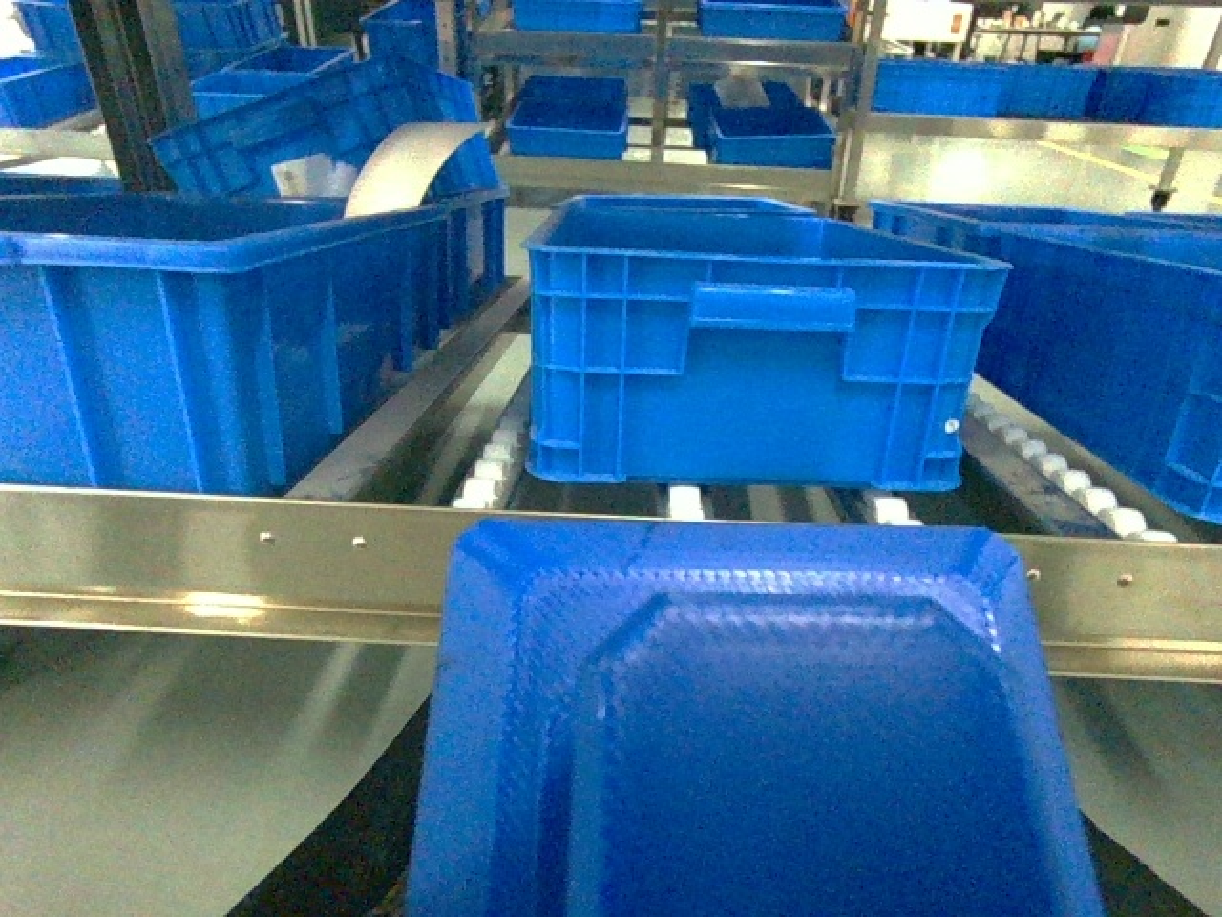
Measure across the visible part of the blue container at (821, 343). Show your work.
Actual span ≈ 28.4 cm
Edges: (533, 337), (978, 347)
Span in the image = √((978 - 533)² + (347 - 337)²) = 445 px
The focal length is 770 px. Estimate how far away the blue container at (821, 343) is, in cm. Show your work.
Distance = focal length · actual span / span in the image = 770 · 28.4 / 445 = 49.1 cm
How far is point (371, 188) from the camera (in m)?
0.783
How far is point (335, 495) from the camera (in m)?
0.493
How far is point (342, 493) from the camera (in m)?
0.496
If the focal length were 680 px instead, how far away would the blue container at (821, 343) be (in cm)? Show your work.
Distance = focal length · actual span / span in the image = 680 · 28.4 / 445 = 43.4 cm
